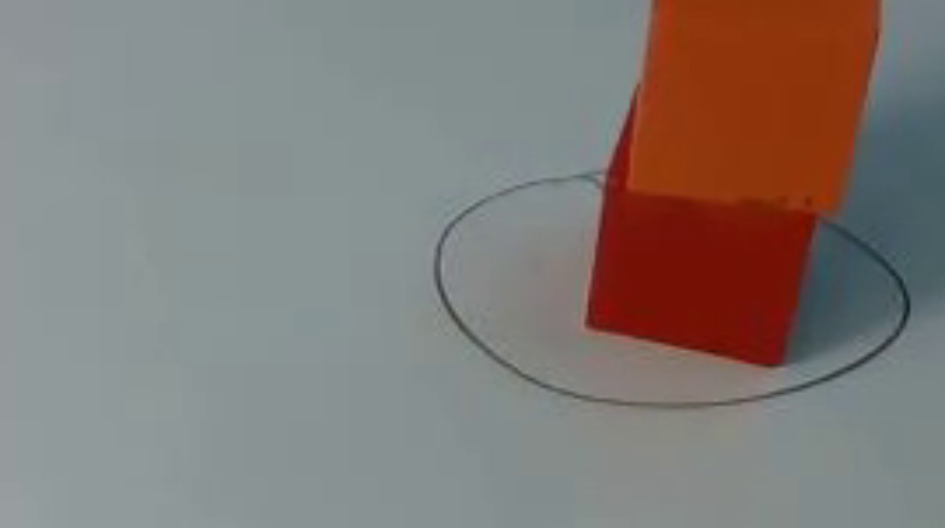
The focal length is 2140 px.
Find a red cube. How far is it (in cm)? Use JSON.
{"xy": [694, 267], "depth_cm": 51.2}
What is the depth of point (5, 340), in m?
0.54
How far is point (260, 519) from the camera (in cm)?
49.7
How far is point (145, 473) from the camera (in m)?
0.51
